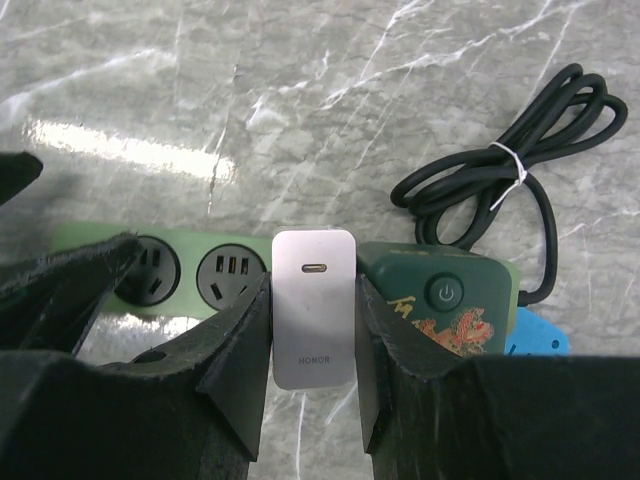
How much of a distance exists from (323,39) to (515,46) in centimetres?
13.3

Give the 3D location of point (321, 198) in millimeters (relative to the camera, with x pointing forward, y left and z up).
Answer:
(247, 4, 25)

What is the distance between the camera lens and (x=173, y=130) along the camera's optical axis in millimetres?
232

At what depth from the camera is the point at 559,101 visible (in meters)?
0.233

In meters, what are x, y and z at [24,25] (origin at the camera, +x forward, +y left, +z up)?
(0.218, 0.170, 0.119)

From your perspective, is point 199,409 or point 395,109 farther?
point 395,109

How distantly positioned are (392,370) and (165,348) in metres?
0.048

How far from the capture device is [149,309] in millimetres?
203

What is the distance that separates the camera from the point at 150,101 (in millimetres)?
230

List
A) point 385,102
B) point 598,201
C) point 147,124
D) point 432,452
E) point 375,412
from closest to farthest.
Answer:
point 432,452
point 375,412
point 147,124
point 385,102
point 598,201

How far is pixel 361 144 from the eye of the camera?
25.1 cm

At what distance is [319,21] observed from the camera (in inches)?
9.63

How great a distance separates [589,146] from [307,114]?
0.181 m

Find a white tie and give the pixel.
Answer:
(521,172)

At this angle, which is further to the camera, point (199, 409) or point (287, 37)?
point (287, 37)

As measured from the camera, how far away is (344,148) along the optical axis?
249mm

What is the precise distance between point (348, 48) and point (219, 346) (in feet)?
0.726

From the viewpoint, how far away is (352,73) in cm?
24.9
